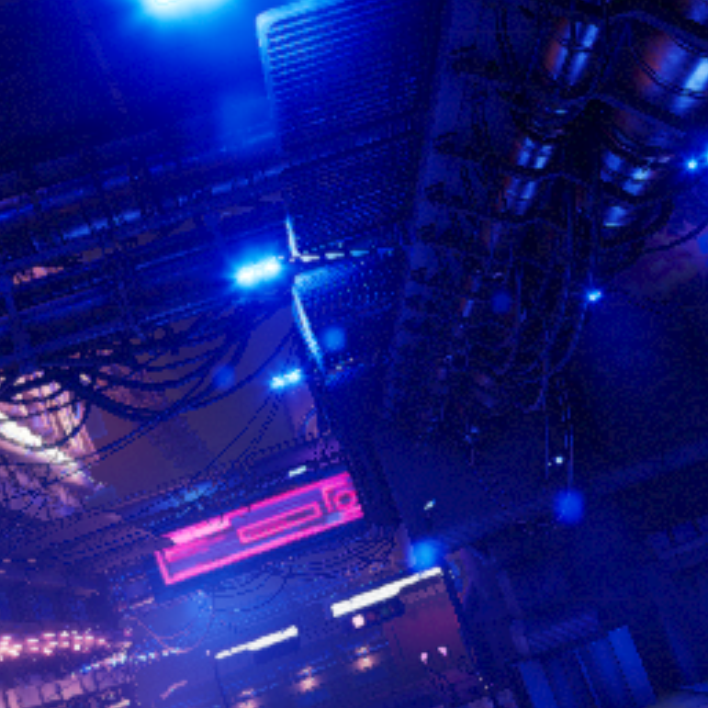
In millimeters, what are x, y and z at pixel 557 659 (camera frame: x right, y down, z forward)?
(7007, 10597, 29280)

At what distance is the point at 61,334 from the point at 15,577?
15847mm

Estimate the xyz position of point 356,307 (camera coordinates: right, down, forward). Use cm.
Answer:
(7, -95, 1998)

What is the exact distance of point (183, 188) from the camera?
21.9m

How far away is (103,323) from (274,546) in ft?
103

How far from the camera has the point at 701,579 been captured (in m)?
30.1

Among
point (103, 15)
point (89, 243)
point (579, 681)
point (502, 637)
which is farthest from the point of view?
point (502, 637)

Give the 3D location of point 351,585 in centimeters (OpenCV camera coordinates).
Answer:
(-20, 1911, 7035)

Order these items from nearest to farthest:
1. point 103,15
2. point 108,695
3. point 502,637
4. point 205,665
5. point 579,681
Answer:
point 103,15 < point 579,681 < point 108,695 < point 502,637 < point 205,665

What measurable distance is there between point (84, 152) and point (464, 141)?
1136cm

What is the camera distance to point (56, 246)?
21.8 m

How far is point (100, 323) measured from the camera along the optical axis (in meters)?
20.9

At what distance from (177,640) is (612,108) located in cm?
6502

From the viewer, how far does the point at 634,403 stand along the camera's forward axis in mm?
32621

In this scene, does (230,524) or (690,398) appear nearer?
(690,398)

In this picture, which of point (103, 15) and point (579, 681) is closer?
point (103, 15)

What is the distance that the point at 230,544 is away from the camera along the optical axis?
49747 mm

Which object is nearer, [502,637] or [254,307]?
[254,307]

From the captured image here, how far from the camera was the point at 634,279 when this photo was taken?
117 feet

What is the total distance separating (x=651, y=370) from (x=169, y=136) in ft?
65.1

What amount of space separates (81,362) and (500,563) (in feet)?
55.1

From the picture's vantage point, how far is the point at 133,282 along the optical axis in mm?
20784

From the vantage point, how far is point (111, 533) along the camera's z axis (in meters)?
35.4
